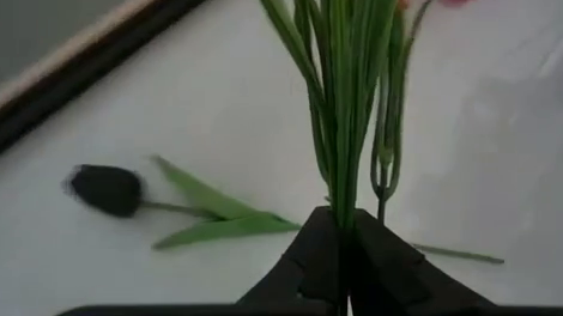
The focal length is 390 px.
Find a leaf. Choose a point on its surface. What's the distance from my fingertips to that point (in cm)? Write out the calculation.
Where the fingertips would meet: at (345, 229), depth ≈ 11.0 cm
Leaf: at (260, 224), depth ≈ 28.4 cm
Forward = object depth - fingertip depth = 28.4 - 11.0 = 17.4 cm
Right of the fingertips ≈ -4.6 cm
Down from the fingertips ≈ 2.7 cm
Distance = √(forward² + right² + down²) = √(17.4² + (-4.6)² + 2.7²) = 18.2 cm
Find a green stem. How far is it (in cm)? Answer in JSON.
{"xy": [452, 254], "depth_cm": 31.3}
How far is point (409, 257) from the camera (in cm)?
7.4
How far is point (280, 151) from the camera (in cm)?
30.6
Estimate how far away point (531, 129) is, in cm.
35.9
